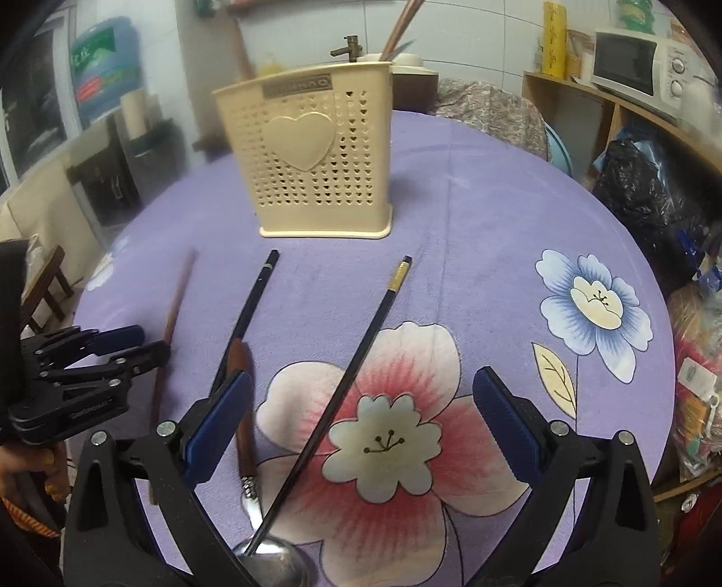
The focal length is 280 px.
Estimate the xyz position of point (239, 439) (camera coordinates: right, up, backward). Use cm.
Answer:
(-6.9, -8.4, -13.0)

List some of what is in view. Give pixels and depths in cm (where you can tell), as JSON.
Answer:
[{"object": "wooden-handled metal spoon", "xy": [246, 433], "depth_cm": 13.4}, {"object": "brown wooden chopstick", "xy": [173, 307], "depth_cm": 20.9}, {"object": "cream perforated utensil holder", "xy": [315, 158], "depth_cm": 19.7}, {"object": "microwave", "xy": [632, 62]}]

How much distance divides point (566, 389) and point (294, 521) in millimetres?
182

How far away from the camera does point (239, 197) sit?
332 mm

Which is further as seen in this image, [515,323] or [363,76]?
[515,323]

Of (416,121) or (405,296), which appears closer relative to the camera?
(405,296)

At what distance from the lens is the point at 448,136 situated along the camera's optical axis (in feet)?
1.433

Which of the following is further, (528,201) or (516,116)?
(516,116)

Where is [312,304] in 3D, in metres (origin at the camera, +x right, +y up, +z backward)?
(-0.037, -0.009, -0.204)

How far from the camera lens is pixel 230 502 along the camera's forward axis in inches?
4.28

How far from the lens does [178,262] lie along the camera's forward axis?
0.827ft

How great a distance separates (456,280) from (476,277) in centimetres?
1.8

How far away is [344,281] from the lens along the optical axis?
21.6 centimetres

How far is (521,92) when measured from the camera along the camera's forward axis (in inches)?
33.24

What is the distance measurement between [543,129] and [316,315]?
0.889 m

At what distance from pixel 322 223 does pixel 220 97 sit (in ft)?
0.487

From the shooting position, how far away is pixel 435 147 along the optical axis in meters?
0.404

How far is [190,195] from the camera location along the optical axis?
0.369m
